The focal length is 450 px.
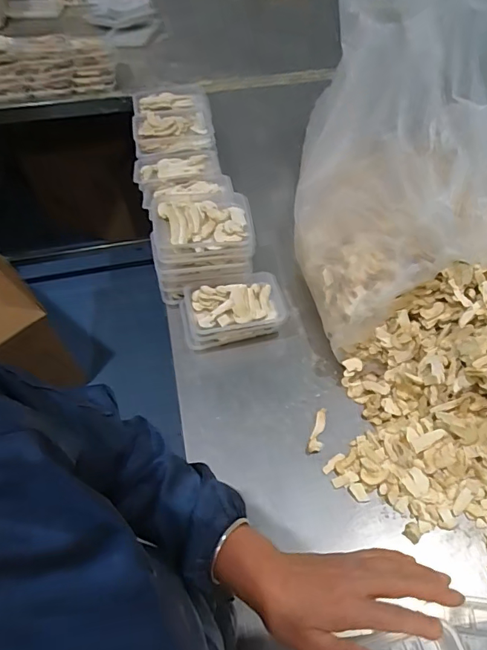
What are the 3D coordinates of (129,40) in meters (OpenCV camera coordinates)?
(-0.412, -1.048, 1.854)

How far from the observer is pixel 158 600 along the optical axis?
0.769 ft

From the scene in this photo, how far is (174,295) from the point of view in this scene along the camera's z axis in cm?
94.0

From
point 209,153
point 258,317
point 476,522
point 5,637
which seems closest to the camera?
point 5,637

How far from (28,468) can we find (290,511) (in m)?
0.544

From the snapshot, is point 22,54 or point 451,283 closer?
point 451,283

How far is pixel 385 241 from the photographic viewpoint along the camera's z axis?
775mm

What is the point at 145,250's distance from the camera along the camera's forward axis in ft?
6.805

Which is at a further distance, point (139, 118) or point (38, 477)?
point (139, 118)

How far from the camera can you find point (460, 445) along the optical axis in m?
0.667

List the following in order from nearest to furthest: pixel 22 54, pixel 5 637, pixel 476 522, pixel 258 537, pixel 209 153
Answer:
pixel 5 637
pixel 258 537
pixel 476 522
pixel 209 153
pixel 22 54

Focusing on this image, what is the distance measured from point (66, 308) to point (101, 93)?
0.977 m

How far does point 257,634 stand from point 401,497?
28.1 centimetres

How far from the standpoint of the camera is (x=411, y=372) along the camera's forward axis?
2.461 feet

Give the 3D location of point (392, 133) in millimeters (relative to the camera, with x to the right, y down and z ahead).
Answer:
(301, -375, 916)

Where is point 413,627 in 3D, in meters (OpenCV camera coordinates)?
(0.129, 0.230, 0.308)

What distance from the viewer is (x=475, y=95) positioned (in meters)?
0.966

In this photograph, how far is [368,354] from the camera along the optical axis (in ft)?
2.504

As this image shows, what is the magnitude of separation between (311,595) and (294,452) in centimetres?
37.9

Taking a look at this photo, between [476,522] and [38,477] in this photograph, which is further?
[476,522]

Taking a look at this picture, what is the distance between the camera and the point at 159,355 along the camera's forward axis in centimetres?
172.8

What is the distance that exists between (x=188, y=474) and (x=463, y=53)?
3.262ft

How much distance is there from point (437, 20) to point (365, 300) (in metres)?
0.593
